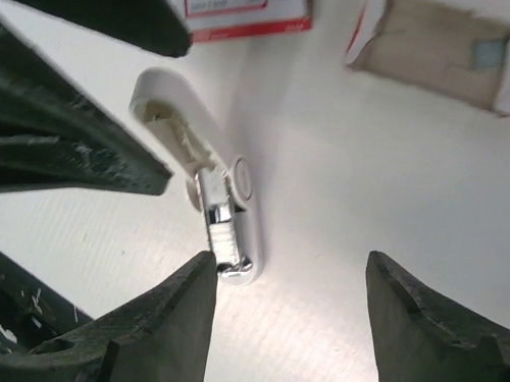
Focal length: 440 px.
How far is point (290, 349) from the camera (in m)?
0.224
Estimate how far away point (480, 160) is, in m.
0.198
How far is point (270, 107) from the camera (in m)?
0.224
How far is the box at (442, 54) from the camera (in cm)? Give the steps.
True size ~ 3.9 cm
Endpoints: (431, 90), (457, 7)
Size in pixels = sqrt((457 - 431)**2 + (90 - 7)**2) = 87 px
Distance = focal length * true size / size in pixels = 440 * 3.9 / 87 = 19.7 cm
